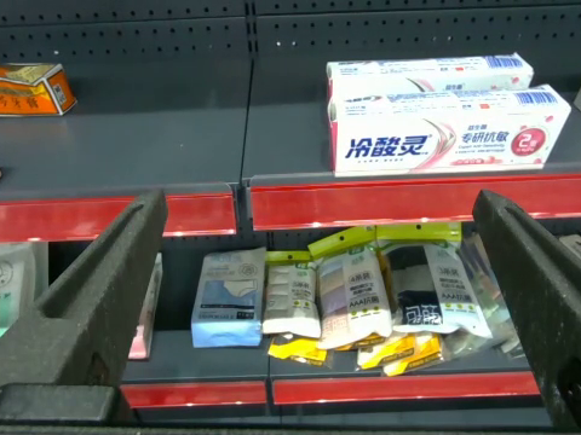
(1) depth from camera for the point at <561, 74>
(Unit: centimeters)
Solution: It's 51.4 centimeters away.
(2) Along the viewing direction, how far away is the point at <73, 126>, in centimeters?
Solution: I'd say 43.0 centimeters.
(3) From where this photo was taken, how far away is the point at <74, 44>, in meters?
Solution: I'd estimate 0.546 meters.
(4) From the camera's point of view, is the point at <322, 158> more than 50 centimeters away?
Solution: No
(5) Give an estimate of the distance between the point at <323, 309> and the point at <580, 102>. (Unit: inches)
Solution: ~17.7 inches
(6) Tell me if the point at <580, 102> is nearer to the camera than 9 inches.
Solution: No
